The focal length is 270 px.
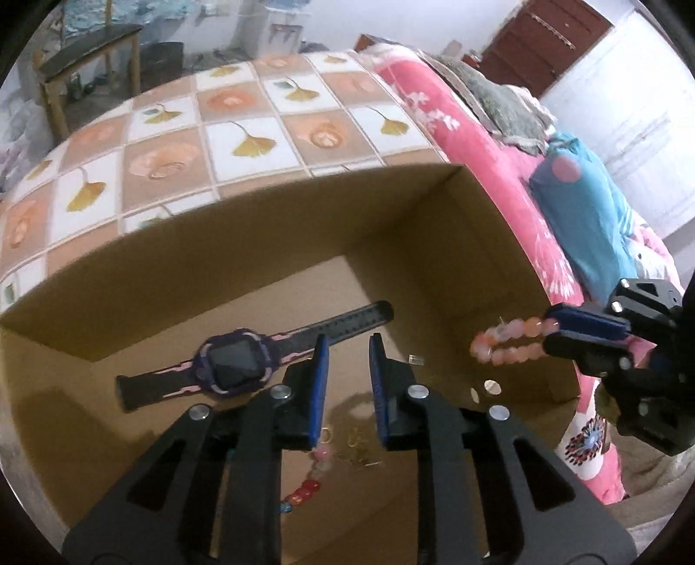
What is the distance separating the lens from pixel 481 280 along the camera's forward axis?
198 mm

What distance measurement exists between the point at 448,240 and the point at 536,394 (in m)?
0.16

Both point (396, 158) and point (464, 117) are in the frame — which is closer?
point (396, 158)

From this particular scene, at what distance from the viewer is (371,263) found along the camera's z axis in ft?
0.80

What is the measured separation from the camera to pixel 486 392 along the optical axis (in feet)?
0.75

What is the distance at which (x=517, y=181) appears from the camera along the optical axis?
0.41m

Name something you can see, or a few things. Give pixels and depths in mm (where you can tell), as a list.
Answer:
- pink bead bracelet (508,343)
- cardboard box (435,244): 224 mm

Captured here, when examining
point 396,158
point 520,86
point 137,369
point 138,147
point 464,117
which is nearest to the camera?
point 137,369

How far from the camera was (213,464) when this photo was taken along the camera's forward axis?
2.05 inches

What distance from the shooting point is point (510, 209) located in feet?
1.18

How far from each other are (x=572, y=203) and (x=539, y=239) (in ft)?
0.46

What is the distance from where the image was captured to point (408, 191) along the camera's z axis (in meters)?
0.17

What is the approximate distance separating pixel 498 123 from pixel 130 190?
0.64 m

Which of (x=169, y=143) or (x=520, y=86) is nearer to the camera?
(x=169, y=143)

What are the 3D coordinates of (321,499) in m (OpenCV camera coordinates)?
(-0.021, 0.165, 0.148)

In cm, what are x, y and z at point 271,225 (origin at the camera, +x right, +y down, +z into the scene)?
(-3.8, -2.5, 12.6)

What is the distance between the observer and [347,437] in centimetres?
17.6

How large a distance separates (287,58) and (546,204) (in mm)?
559
